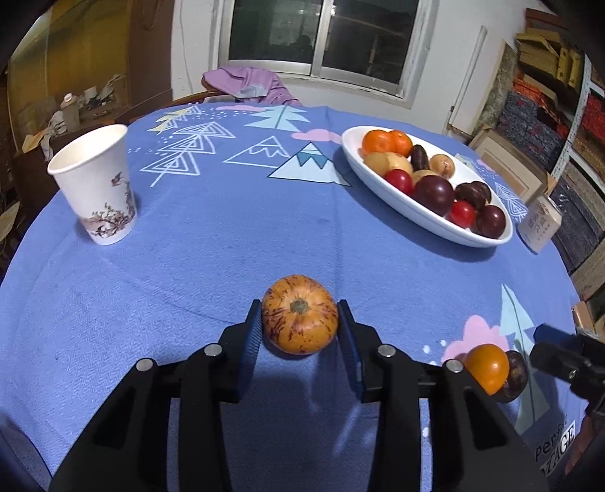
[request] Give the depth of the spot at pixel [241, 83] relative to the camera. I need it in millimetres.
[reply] about 784mm
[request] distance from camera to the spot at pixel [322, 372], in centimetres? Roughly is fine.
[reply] about 12cm
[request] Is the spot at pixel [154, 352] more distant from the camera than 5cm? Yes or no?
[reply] yes
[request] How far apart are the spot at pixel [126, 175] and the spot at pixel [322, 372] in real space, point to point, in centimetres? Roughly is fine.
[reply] about 20cm
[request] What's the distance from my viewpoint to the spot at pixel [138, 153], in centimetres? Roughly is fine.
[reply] about 25cm
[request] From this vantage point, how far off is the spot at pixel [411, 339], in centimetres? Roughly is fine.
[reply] about 14cm
